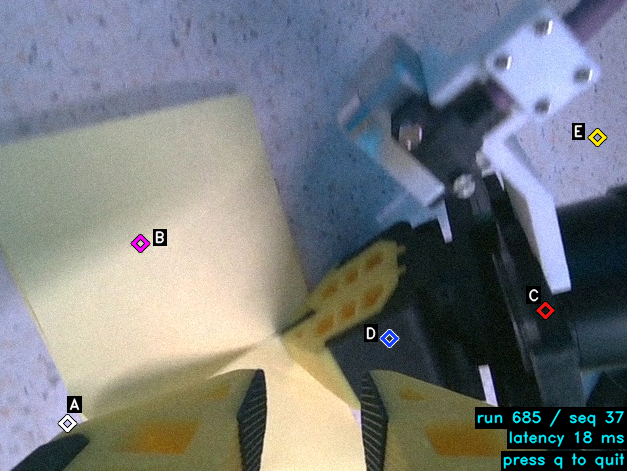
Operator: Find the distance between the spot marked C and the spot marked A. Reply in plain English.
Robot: The real-world distance between the spot marked C and the spot marked A is approximately 15.5 cm.
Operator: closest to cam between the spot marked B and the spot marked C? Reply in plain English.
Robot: Of the spot marked B and the spot marked C, the lower depth value goes to the spot marked C.
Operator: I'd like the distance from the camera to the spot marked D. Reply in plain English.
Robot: From the viewpoint of this photo, the spot marked D is 14.4 cm away.
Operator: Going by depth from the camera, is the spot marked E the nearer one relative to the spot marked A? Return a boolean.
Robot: False
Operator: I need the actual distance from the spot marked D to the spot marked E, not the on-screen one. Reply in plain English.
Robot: Going straight from the spot marked D to the spot marked E covers 28.4 cm.
